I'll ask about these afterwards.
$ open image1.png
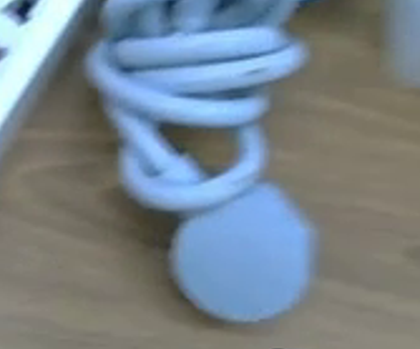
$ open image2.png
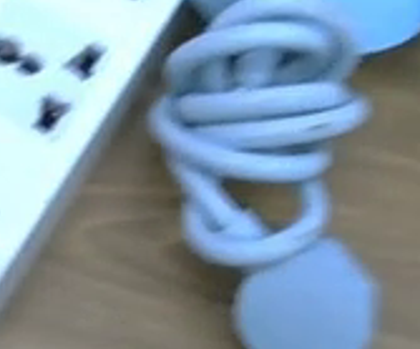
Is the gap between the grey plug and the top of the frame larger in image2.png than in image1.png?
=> yes
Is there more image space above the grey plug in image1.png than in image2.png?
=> no
